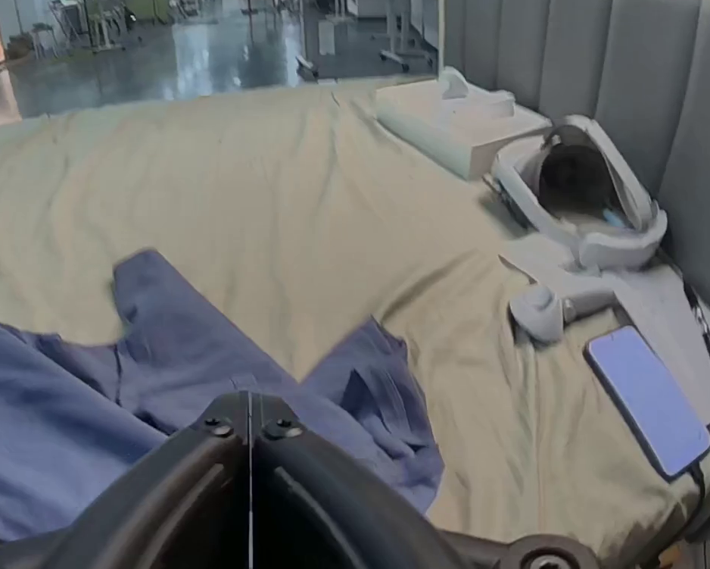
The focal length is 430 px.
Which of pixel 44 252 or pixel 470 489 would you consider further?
pixel 44 252

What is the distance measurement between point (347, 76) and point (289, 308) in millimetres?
2966

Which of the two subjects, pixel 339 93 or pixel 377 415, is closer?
pixel 377 415

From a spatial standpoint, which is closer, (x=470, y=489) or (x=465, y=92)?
(x=470, y=489)

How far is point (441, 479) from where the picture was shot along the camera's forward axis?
0.30m

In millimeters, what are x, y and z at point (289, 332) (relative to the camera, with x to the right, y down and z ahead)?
(-60, 46, 402)

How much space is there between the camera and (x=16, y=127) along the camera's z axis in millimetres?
854

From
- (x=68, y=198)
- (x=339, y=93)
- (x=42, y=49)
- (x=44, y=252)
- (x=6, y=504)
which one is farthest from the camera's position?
(x=42, y=49)

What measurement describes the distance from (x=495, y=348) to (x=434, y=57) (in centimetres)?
369.9

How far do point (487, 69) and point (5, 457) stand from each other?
1.04m

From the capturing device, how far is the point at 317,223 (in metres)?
0.54

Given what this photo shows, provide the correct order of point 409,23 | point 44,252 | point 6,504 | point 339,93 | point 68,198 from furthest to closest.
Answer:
point 409,23, point 339,93, point 68,198, point 44,252, point 6,504

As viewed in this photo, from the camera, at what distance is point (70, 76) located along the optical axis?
11.158ft

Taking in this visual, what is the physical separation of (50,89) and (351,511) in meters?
4.57

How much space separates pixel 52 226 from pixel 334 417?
19.01 inches

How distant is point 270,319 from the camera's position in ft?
1.35

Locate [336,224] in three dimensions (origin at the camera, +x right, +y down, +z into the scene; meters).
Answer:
(-0.023, -0.075, 0.545)

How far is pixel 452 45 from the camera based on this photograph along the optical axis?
1.00 meters

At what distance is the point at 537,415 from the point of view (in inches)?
13.59

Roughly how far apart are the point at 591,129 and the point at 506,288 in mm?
228

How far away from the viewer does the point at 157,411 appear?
1.020 ft

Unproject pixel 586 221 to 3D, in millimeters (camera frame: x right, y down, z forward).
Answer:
(338, -76, 573)

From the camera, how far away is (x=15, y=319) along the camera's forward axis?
36.6 centimetres
